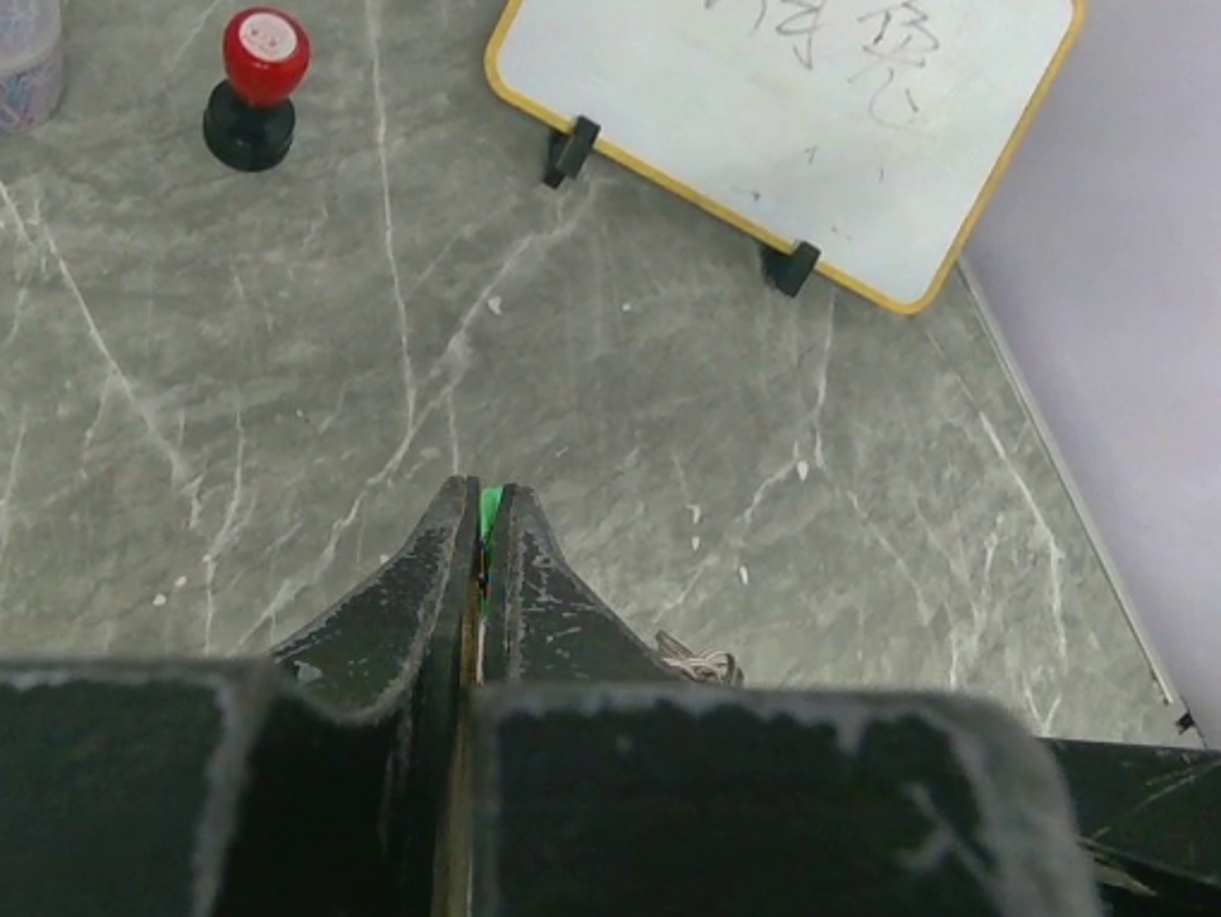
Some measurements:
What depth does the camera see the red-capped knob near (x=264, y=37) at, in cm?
38.6
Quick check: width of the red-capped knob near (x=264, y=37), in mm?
35
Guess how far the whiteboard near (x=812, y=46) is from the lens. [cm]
51.3
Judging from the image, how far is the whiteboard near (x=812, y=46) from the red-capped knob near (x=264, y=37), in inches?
11.7
